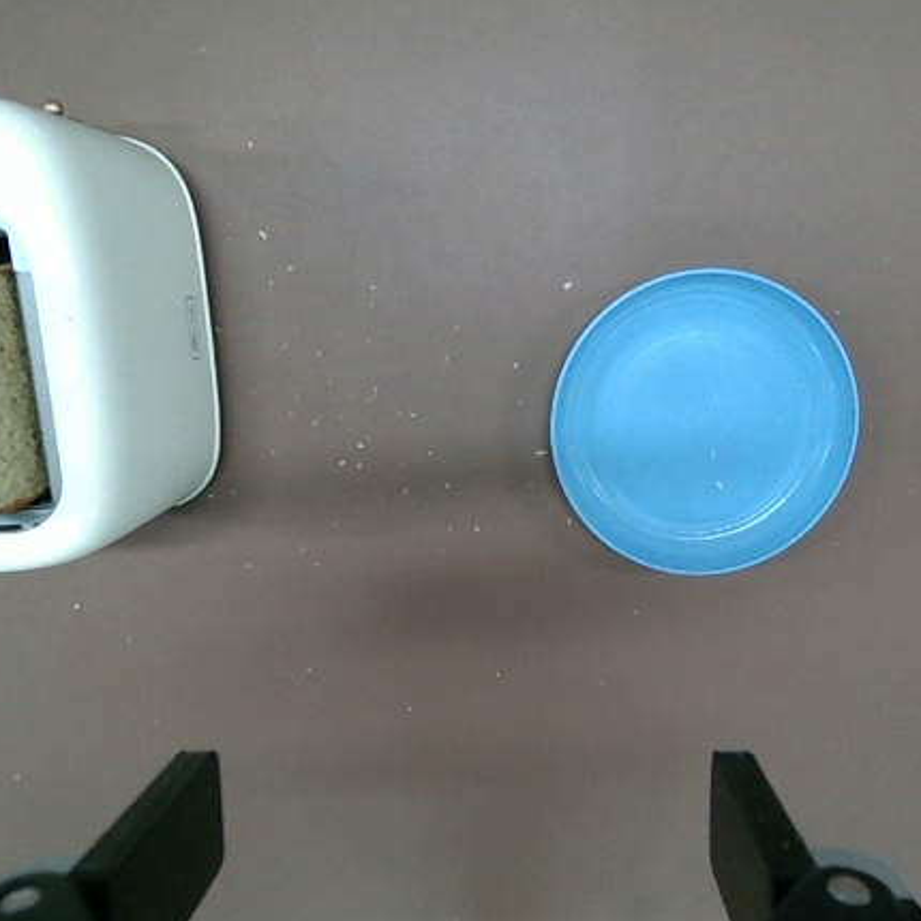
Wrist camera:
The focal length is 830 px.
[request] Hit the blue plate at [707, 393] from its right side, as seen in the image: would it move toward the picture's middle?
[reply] yes
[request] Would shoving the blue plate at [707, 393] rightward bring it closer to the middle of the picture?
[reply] no
